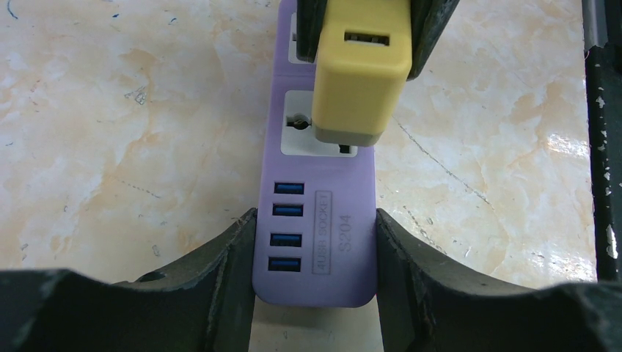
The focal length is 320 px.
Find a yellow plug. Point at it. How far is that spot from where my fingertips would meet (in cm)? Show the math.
Where the fingertips would meet: pixel (316, 217), depth ≈ 14.9 cm
Yellow plug: pixel (364, 61), depth ≈ 8.3 cm
Ahead = object depth - fingertip depth = 8.3 - 14.9 = -6.6 cm
Right of the fingertips ≈ 1.3 cm
Down from the fingertips ≈ -4.9 cm
Total distance = √(ahead² + right² + down²) = √((-6.6)² + 1.3² + (-4.9)²) = 8.3 cm
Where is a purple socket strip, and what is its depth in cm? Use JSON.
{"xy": [314, 260], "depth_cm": 12.3}
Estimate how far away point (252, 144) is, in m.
0.173
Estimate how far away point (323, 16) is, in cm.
8.7
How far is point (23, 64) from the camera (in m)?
0.176
